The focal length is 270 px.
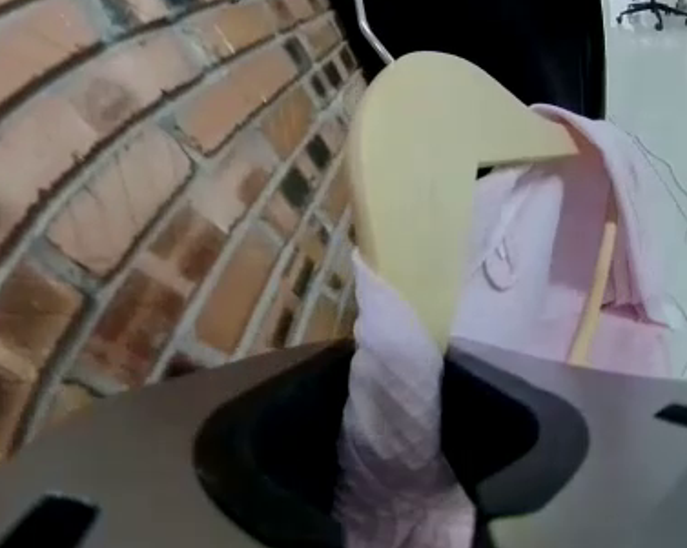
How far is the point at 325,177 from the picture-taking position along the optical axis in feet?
1.171

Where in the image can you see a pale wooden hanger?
(430, 173)

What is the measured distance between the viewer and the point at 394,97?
86 millimetres

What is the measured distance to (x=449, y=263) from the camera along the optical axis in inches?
3.82

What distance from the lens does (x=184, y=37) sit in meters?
0.167

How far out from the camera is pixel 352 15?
344 mm

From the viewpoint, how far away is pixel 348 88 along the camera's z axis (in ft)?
1.313

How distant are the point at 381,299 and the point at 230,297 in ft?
0.622

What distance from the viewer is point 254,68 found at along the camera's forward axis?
23.6 cm

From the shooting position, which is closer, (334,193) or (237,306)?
(237,306)

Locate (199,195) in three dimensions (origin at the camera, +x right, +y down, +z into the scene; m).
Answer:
(-0.119, -0.058, 0.211)

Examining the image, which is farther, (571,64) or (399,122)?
(571,64)

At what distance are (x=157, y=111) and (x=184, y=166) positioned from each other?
4.7cm

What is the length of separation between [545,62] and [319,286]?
20.01 inches

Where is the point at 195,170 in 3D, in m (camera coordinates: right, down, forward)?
(-0.123, -0.078, 0.205)

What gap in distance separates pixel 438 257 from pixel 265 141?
0.243 metres

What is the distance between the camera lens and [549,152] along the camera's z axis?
98 millimetres

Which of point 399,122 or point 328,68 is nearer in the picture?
point 399,122
